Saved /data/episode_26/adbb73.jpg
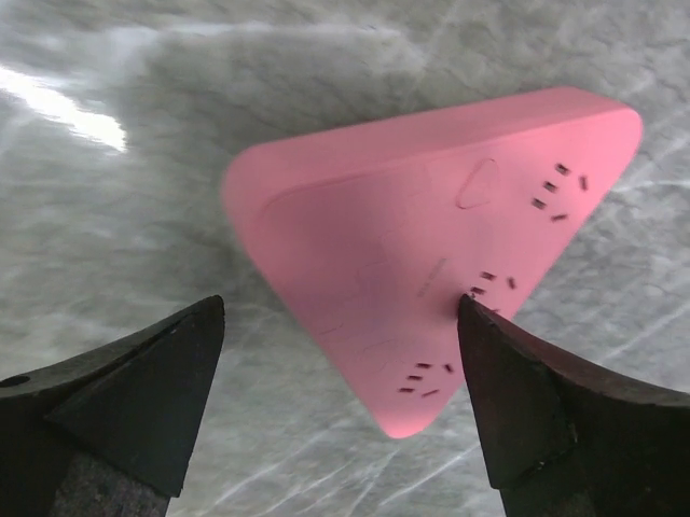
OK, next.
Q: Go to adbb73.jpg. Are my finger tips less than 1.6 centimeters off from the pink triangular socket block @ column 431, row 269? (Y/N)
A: N
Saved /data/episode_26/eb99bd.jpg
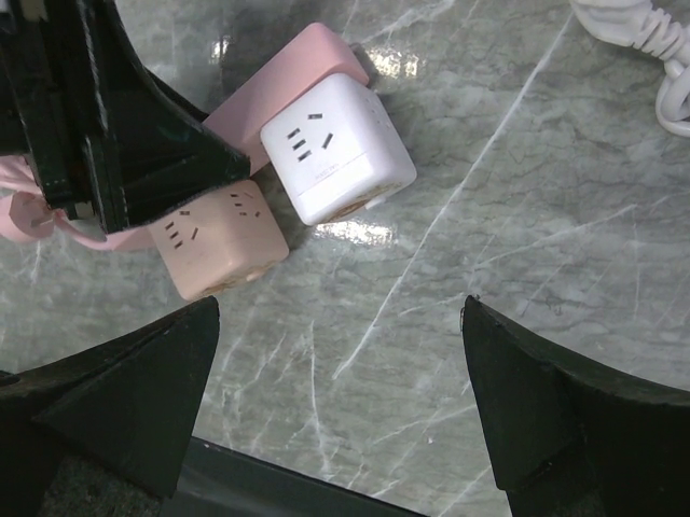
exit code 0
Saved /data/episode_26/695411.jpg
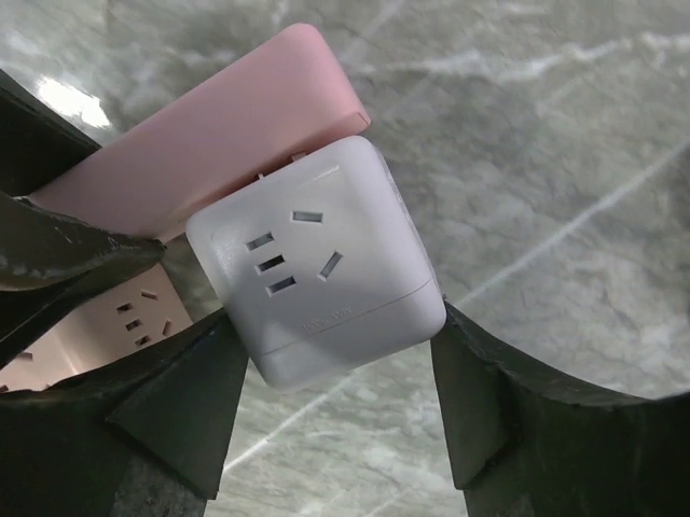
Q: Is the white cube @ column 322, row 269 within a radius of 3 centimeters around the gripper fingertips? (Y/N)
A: N
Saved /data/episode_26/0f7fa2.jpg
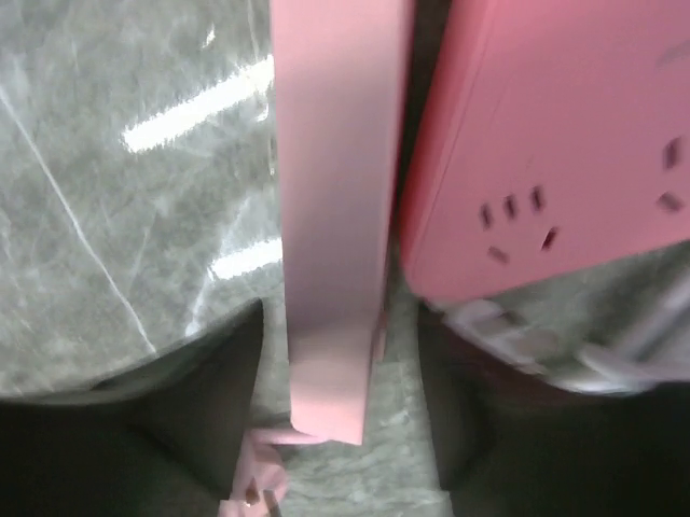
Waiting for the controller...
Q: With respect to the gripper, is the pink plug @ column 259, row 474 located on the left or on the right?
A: left
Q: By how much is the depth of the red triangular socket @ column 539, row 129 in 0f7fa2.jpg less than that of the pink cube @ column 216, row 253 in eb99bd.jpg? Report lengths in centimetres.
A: 15
